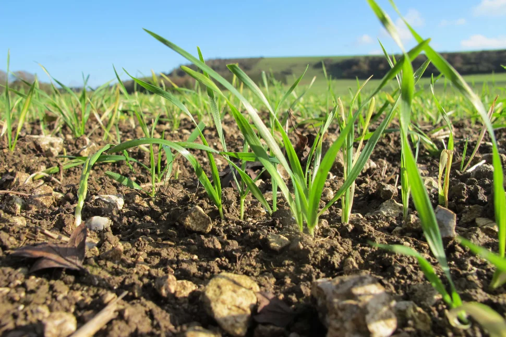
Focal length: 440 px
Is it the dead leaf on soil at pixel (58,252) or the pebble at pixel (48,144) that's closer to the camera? dead leaf on soil
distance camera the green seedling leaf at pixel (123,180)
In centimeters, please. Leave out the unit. 34.7
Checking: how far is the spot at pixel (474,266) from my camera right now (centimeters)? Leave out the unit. 24.6
